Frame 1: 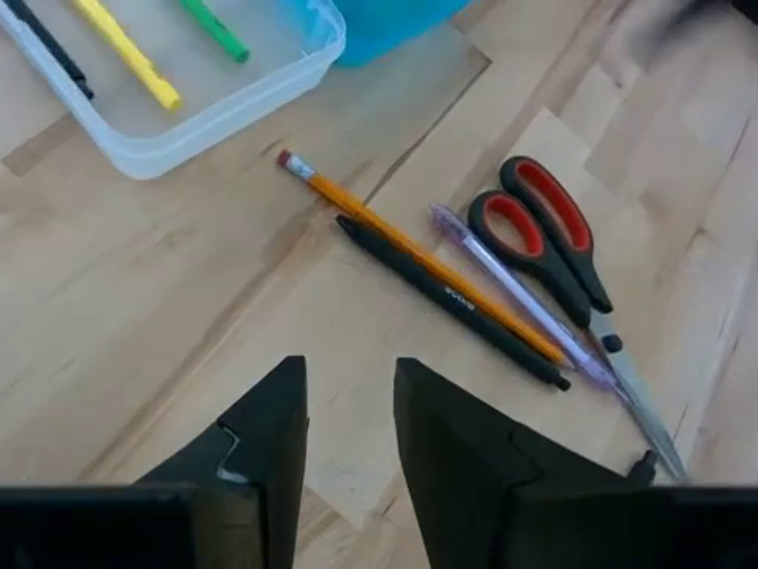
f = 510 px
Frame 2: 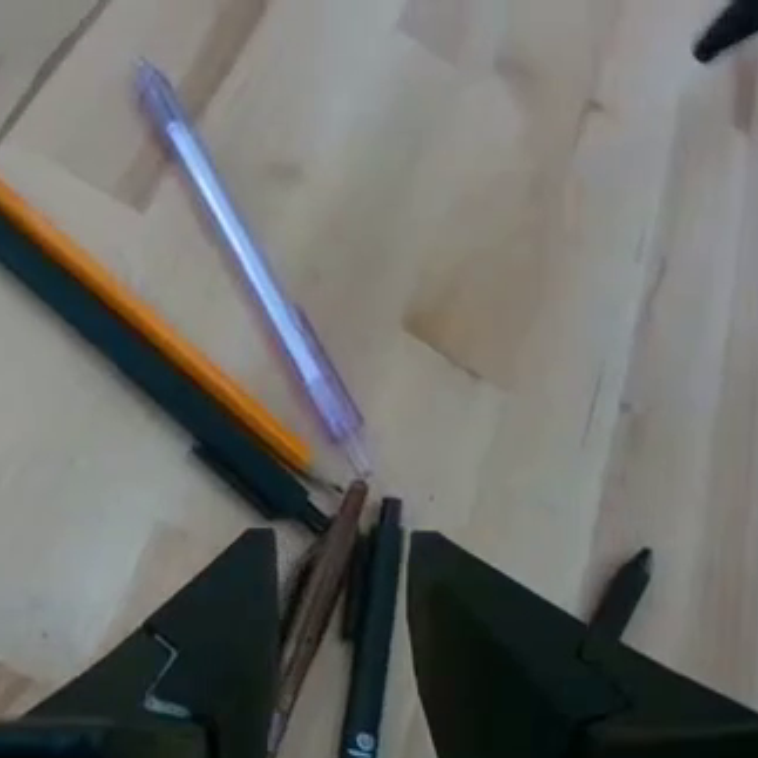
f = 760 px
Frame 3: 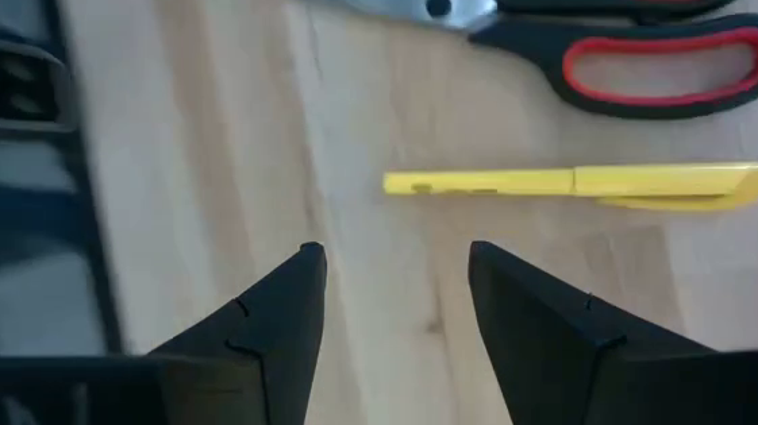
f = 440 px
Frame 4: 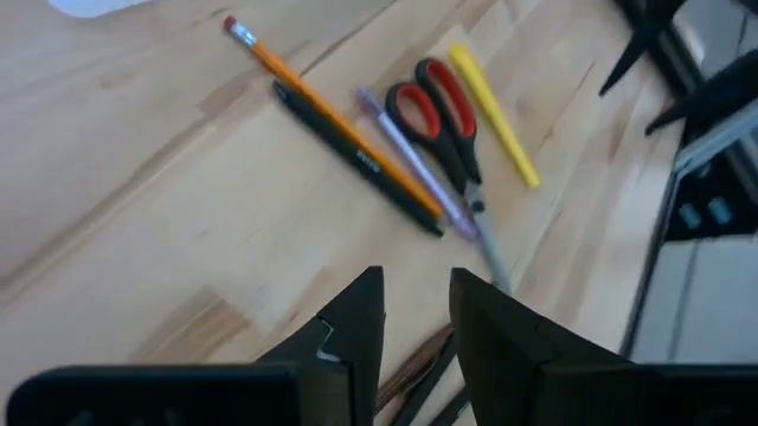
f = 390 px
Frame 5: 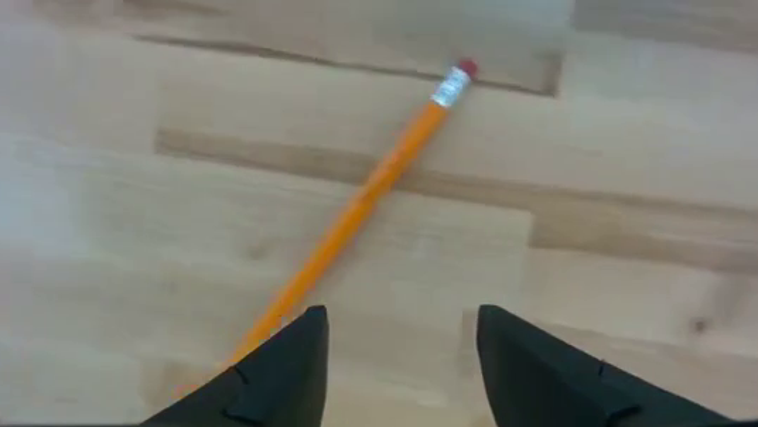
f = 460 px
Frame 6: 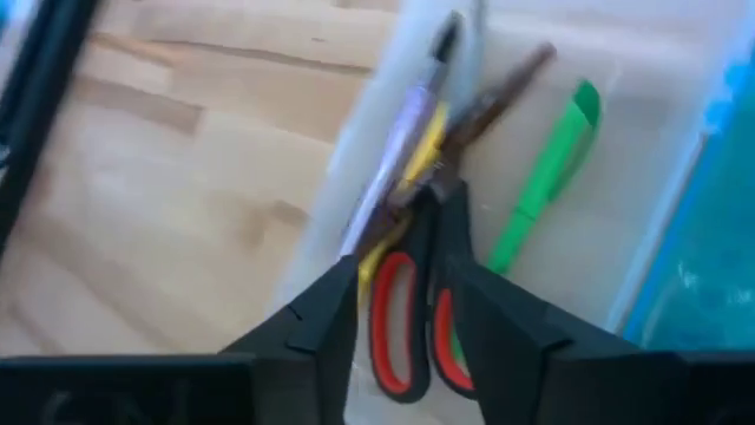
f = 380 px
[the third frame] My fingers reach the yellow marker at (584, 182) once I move 7 cm to the right, 0 cm up and 5 cm forward.
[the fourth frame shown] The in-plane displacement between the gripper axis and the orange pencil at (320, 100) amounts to 5 cm to the left and 4 cm up.
